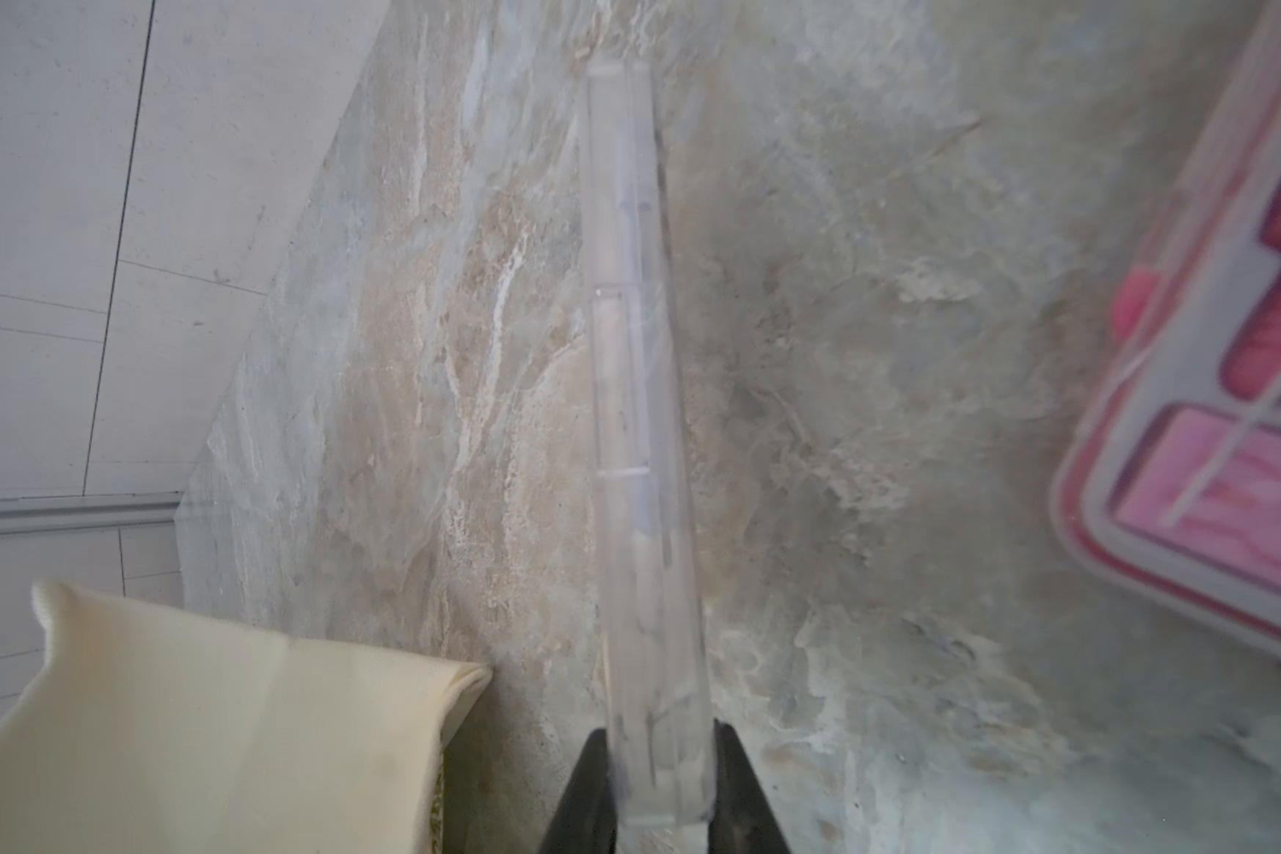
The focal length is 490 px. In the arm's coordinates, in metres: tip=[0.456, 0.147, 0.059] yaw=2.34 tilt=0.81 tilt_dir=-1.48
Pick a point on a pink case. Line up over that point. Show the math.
Pink case: at (1215, 490)
Where the gripper would land: (760, 674)
Error right in the image ≈ 0.078 m
Error up in the image ≈ 0.047 m
Image right, in the arm's axes = (cos(yaw), sin(yaw)) = (cos(2.34), sin(2.34)) = (-0.696, 0.718)
Image up, in the arm's axes = (-sin(yaw), cos(yaw)) = (-0.718, -0.696)
Move = error right × image right + error up × image up = 0.078 × (-0.696, 0.718) + 0.047 × (-0.718, -0.696) = (-0.088, 0.023) m
Target = tip + move = (0.456, 0.147) + (-0.088, 0.023) = (0.368, 0.170) m
Distance to move = √((-0.088)² + 0.023²) = 0.091 m
Lined up before moving (within 0.02 m)? 0.091 ≥ 0.02, so no
